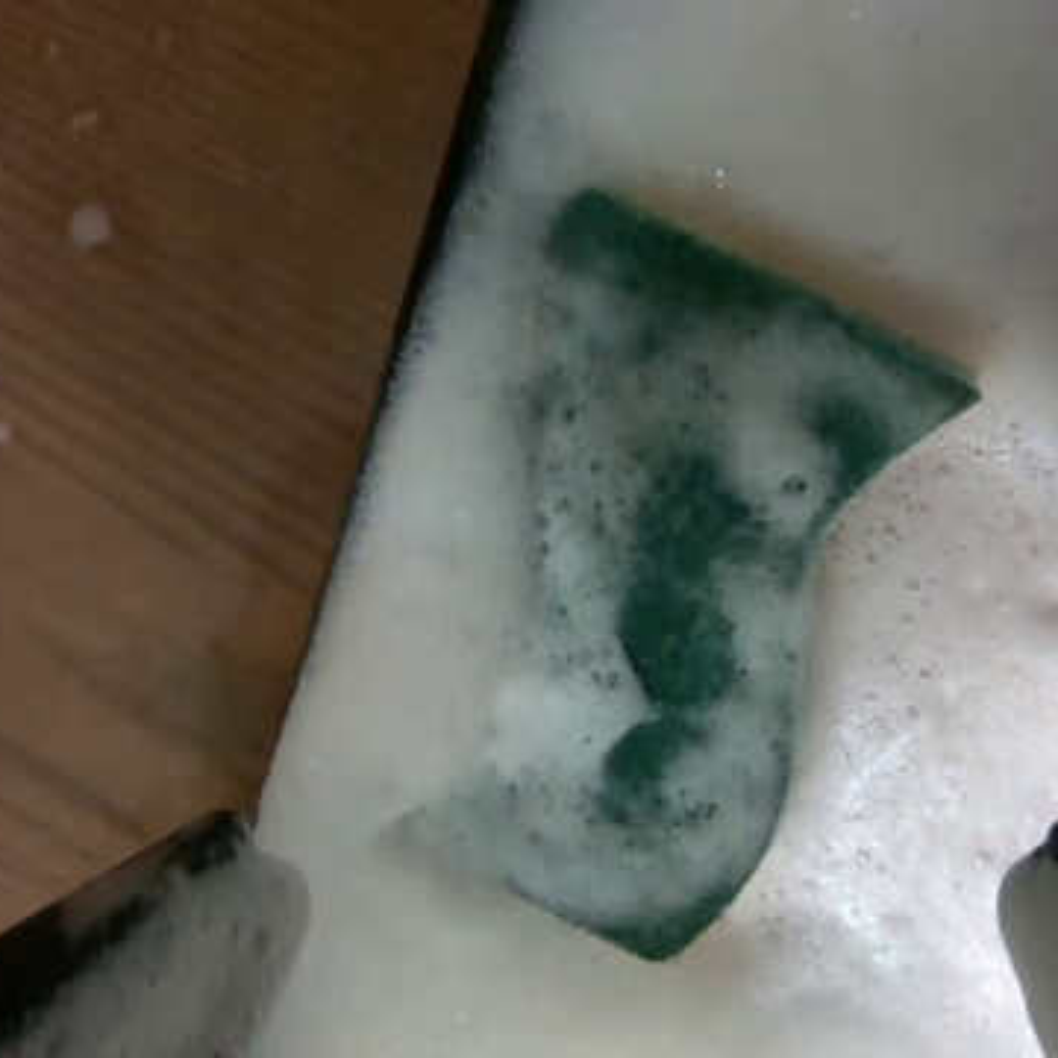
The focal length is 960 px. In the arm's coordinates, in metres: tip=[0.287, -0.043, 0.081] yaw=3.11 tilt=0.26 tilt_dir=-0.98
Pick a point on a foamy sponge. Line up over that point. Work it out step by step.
Foamy sponge: pixel (733, 398)
Going straight down, the gripper lands at: (706, 620)
Offset right in the picture ≈ 0.004 m
Offset up in the picture ≈ 0.039 m
Picture right, in the arm's axes = (cos(yaw), sin(yaw)) = (cos(3.11), sin(3.11)) = (-1.000, 0.032)
Picture up, in the arm's axes = (-sin(yaw), cos(yaw)) = (-0.032, -1.000)
Move = offset right · picture right + offset up · picture up = 0.004 · (-1.000, 0.032) + 0.039 · (-0.032, -1.000) = (-0.005, -0.039) m
New position = tip + move = (0.287, -0.043) + (-0.005, -0.039) = (0.282, -0.082) m
Length of the move = √((-0.005)² + (-0.039)²) = 0.039 m
Lined up before the move (within 0.02 m)? 0.039 ≥ 0.02, so no
